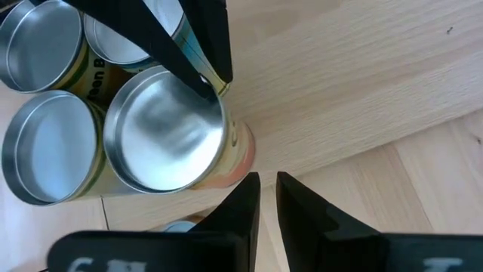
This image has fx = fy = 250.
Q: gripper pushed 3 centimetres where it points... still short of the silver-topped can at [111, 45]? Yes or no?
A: Yes.
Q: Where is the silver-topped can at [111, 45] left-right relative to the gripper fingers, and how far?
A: Left: 9.0 centimetres.
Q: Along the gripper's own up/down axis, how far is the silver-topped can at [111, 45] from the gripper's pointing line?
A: Up: 5.8 centimetres.
